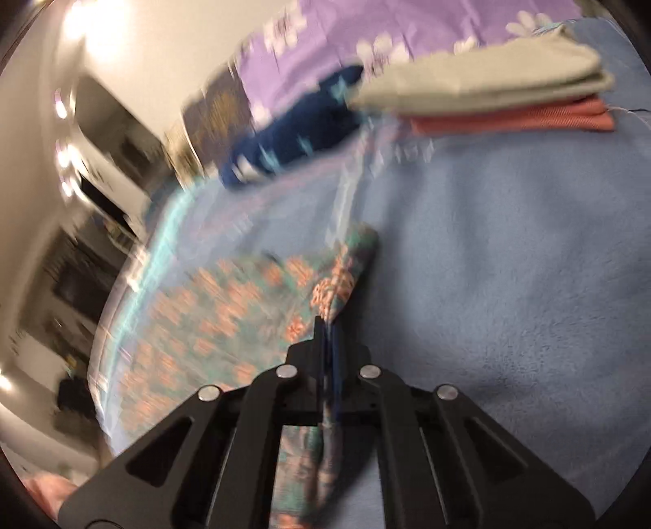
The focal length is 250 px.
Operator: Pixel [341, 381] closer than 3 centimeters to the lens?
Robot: no
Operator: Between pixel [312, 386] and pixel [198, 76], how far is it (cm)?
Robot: Best guess: 155.5 centimeters.
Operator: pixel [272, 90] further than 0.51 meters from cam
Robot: yes
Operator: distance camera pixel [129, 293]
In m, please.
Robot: That's 0.721 meters.
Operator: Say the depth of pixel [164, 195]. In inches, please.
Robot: Around 45.2 inches.
